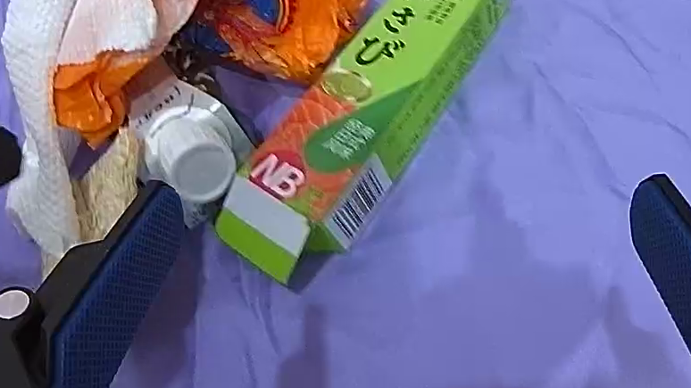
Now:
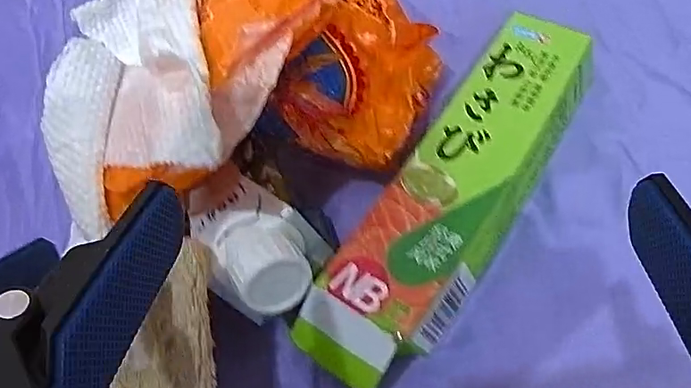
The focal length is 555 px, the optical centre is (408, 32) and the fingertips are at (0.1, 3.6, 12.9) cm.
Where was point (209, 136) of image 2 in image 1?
[147, 19]
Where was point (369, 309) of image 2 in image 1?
[286, 195]
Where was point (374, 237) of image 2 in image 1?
[294, 131]
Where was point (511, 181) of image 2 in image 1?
[422, 84]
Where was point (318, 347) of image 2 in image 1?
[238, 235]
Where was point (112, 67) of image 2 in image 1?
out of view
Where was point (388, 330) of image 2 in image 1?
[303, 213]
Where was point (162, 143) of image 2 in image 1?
[106, 34]
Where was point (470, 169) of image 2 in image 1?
[384, 72]
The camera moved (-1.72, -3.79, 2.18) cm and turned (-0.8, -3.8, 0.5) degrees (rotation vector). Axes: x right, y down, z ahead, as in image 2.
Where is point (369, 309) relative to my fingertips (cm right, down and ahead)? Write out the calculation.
Match in image 1: (286, 195)
Lens distortion: too large to triangulate
Estimated depth ≈ 17.0 cm
Right of the camera ≈ -1.3 cm
Down from the camera ≈ 9.4 cm
Offset = (right, down, depth) − fingertips = (-1.3, 9.4, 17.0) − (0.1, 3.6, 12.9) = (-1.4, 5.8, 4.1) cm
Would closing now pinch that exact spot? no
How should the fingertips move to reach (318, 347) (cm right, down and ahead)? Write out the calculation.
Match in image 1: (238, 235)
Lens distortion: too large to triangulate
Estimated depth ≈ 17.1 cm
Right of the camera ≈ -3.2 cm
Down from the camera ≈ 11.1 cm
Offset = (right, down, depth) − fingertips = (-3.2, 11.1, 17.1) − (0.1, 3.6, 12.9) = (-3.3, 7.5, 4.2) cm
Would closing now pinch that exact spot? no
